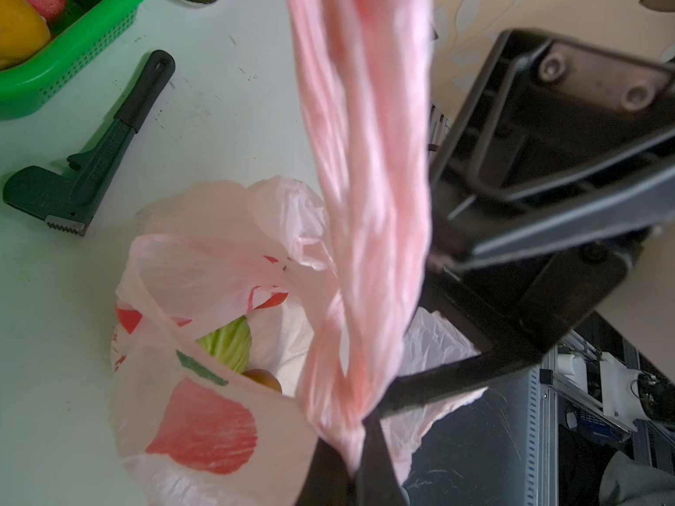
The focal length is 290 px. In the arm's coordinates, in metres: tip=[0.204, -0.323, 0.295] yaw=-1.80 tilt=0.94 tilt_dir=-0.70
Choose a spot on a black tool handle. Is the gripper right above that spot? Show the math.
Black tool handle: at (158, 70)
Going straight down, the gripper lands at: (210, 371)
Gap right in the picture ≈ -0.106 m
Gap up in the picture ≈ 0.316 m
Picture right, in the arm's axes = (cos(yaw), sin(yaw)) = (cos(-1.80), sin(-1.80)) = (-0.227, -0.974)
Picture up, in the arm's axes = (-sin(yaw), cos(yaw)) = (0.974, -0.227)
Move = gap right × picture right + gap up × picture up = -0.106 × (-0.227, -0.974) + 0.316 × (0.974, -0.227) = (0.332, 0.032) m
Goal = tip + move = (0.204, -0.323) + (0.332, 0.032) = (0.536, -0.291) m
Distance to move = √(0.332² + 0.032²) = 0.334 m
Lined up (within 0.02 m)? 0.334 ≥ 0.02, so no
